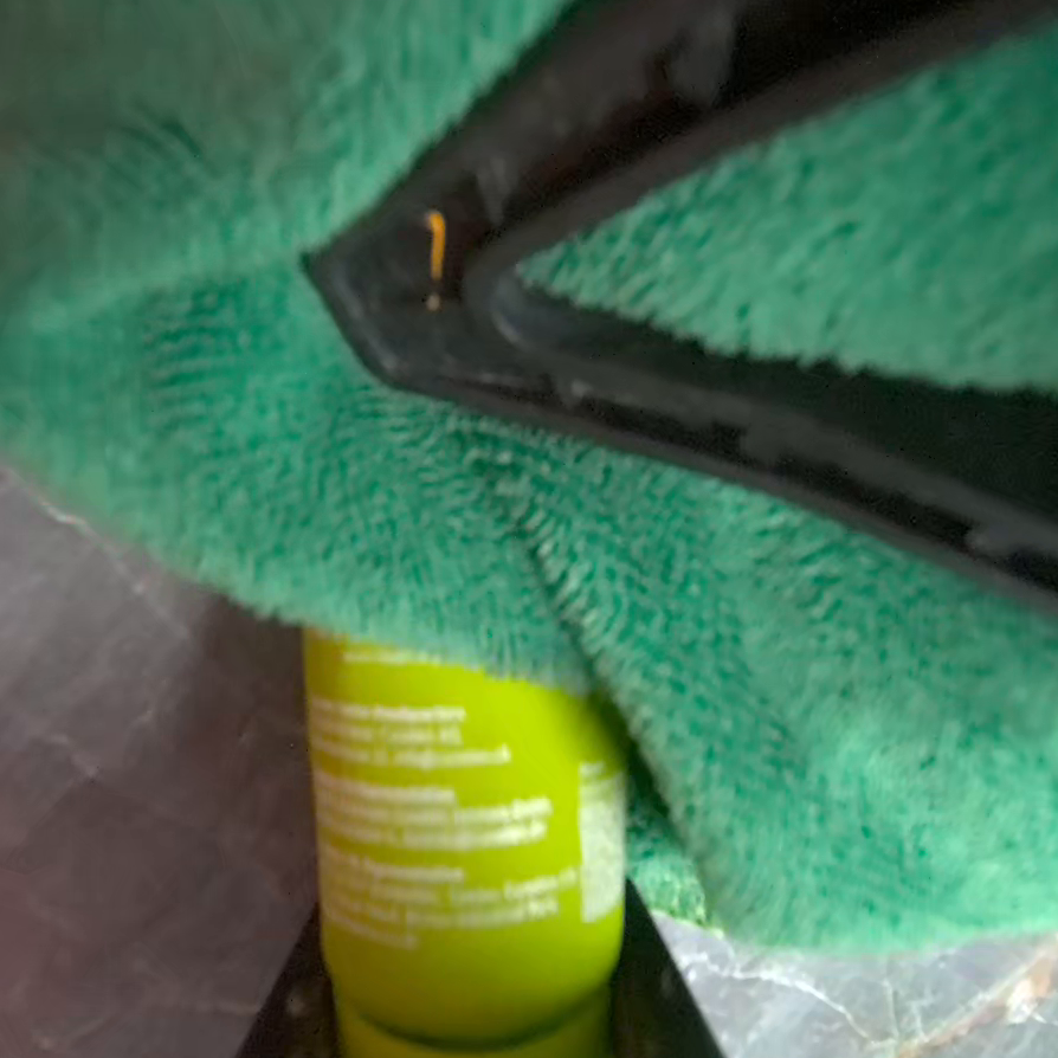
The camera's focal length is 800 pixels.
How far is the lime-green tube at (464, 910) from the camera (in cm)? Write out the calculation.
True size ≈ 2.9 cm
Edges: (322, 910), (621, 910)
Size in the image = 621 − 322 = 299 px
Depth = focal length × true size ÷ size in the image = 800 × 2.9 ÷ 299 = 7.8 cm
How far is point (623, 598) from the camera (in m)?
0.07
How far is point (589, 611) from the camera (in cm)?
6.8
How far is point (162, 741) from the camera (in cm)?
9.0
